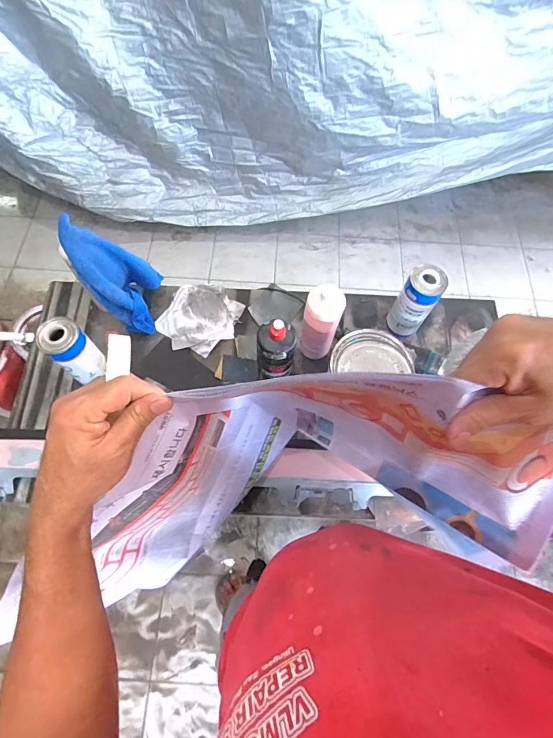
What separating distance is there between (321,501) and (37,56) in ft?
6.411

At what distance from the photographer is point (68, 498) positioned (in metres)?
0.310

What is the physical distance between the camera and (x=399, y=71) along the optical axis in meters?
1.443

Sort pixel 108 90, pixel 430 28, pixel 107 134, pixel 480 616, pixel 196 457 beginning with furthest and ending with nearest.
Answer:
1. pixel 107 134
2. pixel 108 90
3. pixel 430 28
4. pixel 196 457
5. pixel 480 616

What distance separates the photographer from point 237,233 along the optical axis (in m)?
2.057

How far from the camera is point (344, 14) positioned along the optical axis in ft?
4.219

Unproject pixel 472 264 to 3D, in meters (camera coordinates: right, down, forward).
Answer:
(1.084, -0.579, 2.181)

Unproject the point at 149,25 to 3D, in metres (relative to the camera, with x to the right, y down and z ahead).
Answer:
(-0.462, -1.253, 1.438)

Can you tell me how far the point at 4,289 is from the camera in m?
1.905

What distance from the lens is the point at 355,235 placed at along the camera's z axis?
84.96 inches

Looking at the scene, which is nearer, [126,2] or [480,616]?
[480,616]

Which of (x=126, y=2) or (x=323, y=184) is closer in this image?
(x=126, y=2)

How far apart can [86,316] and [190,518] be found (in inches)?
28.47

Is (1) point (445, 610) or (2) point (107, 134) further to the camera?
(2) point (107, 134)

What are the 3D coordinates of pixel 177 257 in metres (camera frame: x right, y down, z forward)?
(-0.507, -0.569, 2.018)

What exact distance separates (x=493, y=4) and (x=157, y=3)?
3.910 feet

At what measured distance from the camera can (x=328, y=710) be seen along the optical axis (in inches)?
8.79

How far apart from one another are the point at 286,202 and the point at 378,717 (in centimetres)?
197.5

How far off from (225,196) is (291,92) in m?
0.572

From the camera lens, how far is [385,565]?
0.361m

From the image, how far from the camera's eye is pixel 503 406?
281 mm

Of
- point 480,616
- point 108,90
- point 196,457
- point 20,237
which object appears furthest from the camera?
point 20,237

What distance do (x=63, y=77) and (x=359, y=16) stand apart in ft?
3.802
